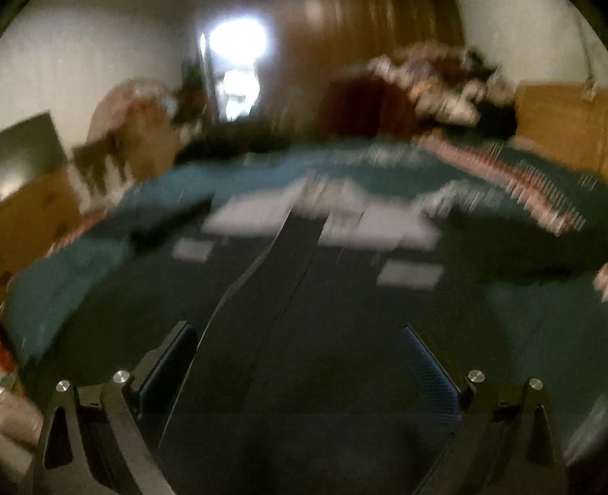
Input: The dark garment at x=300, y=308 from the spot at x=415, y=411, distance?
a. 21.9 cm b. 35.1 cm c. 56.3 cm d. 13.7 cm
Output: d
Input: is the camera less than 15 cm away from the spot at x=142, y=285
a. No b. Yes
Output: a
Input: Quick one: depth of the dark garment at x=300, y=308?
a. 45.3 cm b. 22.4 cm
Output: b
